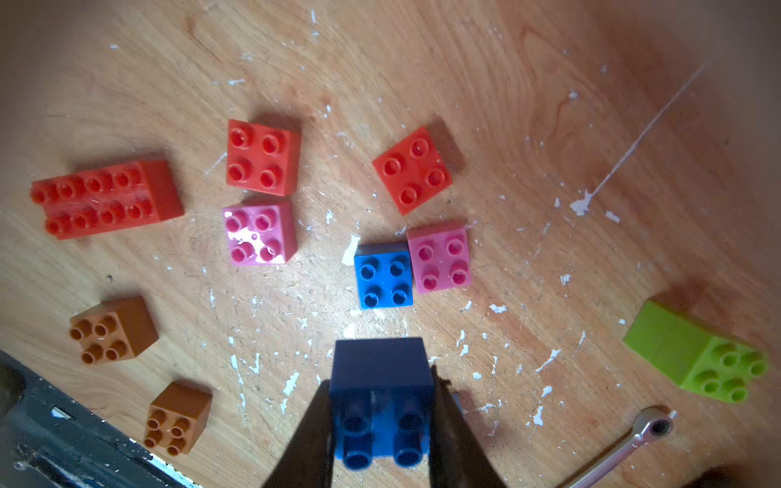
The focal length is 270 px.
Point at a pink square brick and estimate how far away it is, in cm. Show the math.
Position in the image: (437, 245)
Edges: (411, 262), (468, 252)
Apparent size = √((468 - 411)² + (262 - 252)²) = 58 px
Real size ≈ 3.2 cm
Distance from the camera = focal length × real size / apparent size = 270 × 3.2 / 58 = 14.9 cm
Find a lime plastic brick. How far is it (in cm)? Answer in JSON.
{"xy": [663, 343], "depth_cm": 15.9}
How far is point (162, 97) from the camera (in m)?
0.15
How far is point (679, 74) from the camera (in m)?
0.14
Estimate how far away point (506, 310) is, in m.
0.18
